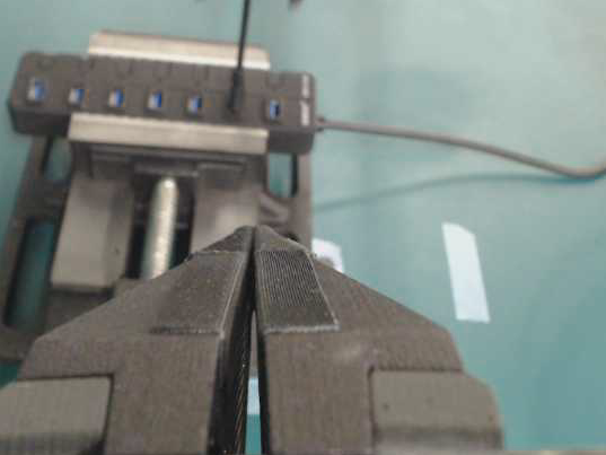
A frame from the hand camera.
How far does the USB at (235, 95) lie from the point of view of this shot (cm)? It's about 36.6 cm away.
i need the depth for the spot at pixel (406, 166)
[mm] 433 mm from the camera.
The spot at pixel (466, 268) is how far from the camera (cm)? Roughly 39.7 cm from the viewpoint.
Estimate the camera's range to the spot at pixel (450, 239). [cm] Looks like 40.7 cm.
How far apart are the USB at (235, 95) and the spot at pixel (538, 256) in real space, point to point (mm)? My estimate is 192 mm.
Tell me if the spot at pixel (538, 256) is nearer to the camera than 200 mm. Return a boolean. False
